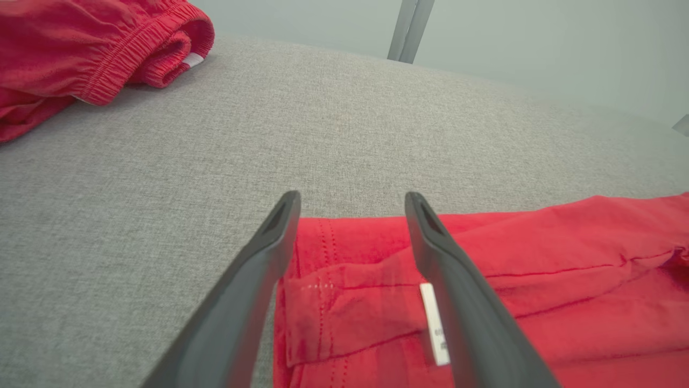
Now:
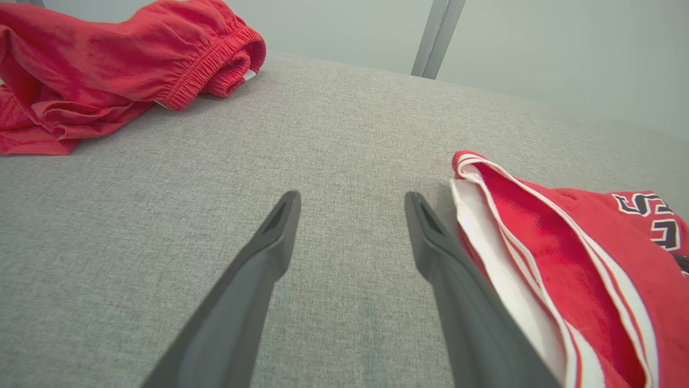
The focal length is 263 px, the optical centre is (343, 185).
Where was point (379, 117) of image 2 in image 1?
[345, 107]
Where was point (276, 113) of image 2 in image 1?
[224, 105]
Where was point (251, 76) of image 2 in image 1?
[198, 62]
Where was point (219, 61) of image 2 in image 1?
[150, 45]
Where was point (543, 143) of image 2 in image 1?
[525, 131]
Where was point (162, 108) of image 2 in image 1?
[84, 103]
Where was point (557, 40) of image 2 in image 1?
[536, 21]
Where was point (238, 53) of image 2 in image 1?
[175, 34]
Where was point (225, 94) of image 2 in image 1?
[161, 83]
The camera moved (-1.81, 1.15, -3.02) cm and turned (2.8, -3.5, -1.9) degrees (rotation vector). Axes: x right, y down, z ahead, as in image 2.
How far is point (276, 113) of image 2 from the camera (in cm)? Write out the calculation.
Same point in image 1: (224, 105)
Lens distortion: small
With the camera's turn undone = (224, 105) rotated by (-2.8, 3.5, 1.9) degrees = (247, 117)
Parallax in x = 247 - 276 = -29 px
Pixels from centre = 247 - 343 = -96 px
Depth = (focal length × move right - pixels from centre × move ahead) / parallax = (263 × (-1.81) - (-96) × (-3.02)) / (-29) = (-476.03 - 289.92) / (-29) = -765.95 / (-29) = 26.4 cm
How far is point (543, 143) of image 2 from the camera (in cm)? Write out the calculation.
Same point in image 1: (525, 131)
Lens distortion: small
With the camera's turn undone = (525, 131) rotated by (-2.8, 3.5, 1.9) degrees = (550, 149)
Parallax in x = 550 - 543 = 7 px, too small to triangulate
Estimated depth ≈ 29.0 cm
